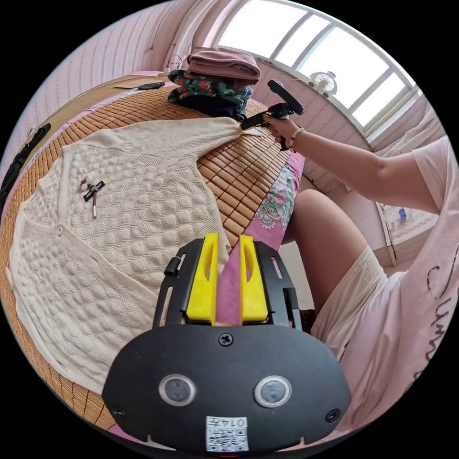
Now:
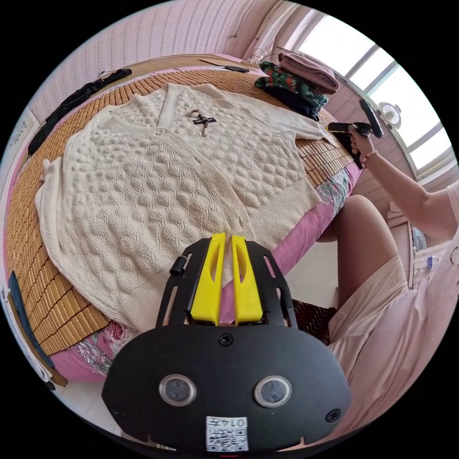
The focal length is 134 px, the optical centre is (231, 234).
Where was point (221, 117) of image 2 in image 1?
[110, 174]
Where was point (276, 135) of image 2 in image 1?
[170, 168]
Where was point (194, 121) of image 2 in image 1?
[85, 197]
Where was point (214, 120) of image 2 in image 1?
[103, 184]
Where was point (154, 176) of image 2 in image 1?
[74, 291]
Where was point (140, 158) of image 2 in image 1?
[58, 274]
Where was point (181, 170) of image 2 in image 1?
[87, 278]
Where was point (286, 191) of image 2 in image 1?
hidden
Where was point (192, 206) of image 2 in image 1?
[111, 312]
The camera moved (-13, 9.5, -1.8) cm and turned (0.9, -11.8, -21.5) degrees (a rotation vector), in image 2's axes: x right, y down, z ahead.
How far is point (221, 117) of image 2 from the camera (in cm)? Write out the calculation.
Same point in image 1: (110, 174)
Lens distortion: too large to triangulate
Depth ≈ 27.2 cm
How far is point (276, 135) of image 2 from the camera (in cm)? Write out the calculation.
Same point in image 1: (170, 168)
Lens distortion: too large to triangulate
Depth ≈ 28.5 cm
